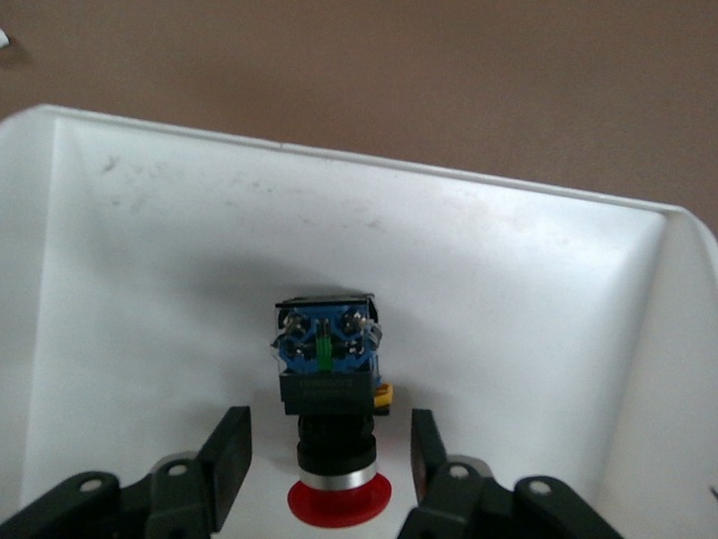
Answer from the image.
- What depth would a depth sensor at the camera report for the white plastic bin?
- It's 18.2 cm away.
